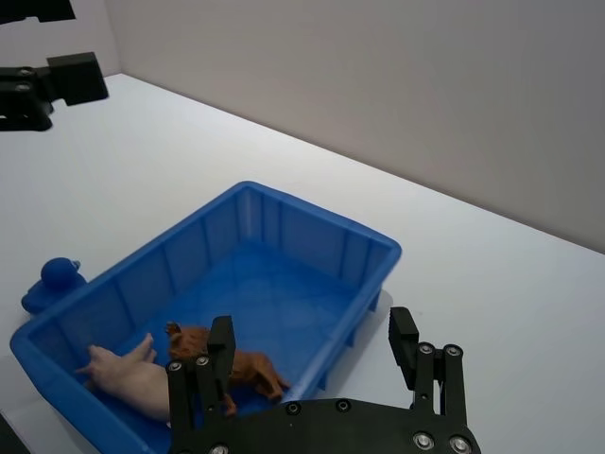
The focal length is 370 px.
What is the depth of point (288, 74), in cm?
58.9
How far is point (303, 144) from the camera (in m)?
0.621
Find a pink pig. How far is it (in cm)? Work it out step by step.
Location: (129, 377)
Edges: (120, 398), (152, 342)
Apparent size = √((152 − 120)² + (398 − 342)²) = 64 px
Real size ≈ 4.5 cm
Distance from the camera = focal length × real size / apparent size = 370 × 4.5 / 64 = 26.0 cm
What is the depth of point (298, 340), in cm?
32.7
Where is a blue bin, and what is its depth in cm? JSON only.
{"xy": [297, 271], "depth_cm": 38.7}
